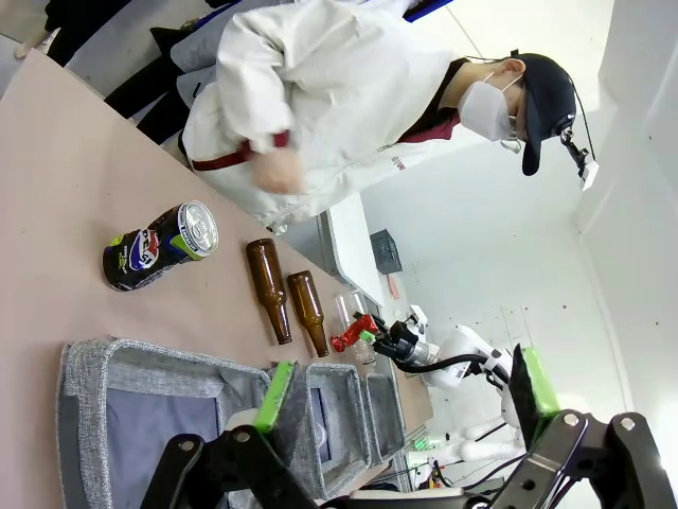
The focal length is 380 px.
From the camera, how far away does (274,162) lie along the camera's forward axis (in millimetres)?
661

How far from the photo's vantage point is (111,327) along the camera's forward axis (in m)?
0.36

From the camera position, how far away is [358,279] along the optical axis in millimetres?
1430

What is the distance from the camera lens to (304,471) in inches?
19.60

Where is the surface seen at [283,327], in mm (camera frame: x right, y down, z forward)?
(-101, 120, 680)

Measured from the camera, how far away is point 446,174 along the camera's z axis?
7.773 ft

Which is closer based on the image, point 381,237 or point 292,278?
point 292,278

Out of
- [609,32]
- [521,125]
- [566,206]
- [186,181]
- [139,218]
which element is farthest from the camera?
[566,206]

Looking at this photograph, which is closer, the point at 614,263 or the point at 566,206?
the point at 614,263

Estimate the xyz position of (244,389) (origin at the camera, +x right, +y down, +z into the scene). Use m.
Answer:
(-0.129, 0.175, 0.490)

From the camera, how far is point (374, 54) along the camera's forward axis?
594 millimetres

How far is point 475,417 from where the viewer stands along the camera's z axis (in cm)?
296.9

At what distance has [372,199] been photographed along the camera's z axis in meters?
2.56

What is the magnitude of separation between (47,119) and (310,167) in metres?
0.51

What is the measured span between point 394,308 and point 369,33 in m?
1.96

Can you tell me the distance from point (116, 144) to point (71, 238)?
15.7 centimetres

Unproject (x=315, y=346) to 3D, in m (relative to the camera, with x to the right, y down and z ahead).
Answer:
(-0.053, 0.189, 0.829)

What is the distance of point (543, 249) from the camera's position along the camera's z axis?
326.9 centimetres

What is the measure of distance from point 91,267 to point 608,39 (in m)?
2.42

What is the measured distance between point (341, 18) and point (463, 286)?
10.469 feet

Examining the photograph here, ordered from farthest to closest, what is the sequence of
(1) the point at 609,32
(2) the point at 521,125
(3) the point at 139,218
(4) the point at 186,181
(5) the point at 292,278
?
(1) the point at 609,32 > (5) the point at 292,278 > (2) the point at 521,125 > (4) the point at 186,181 > (3) the point at 139,218

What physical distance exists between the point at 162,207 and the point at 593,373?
3.55 metres

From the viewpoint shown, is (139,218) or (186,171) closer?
(139,218)
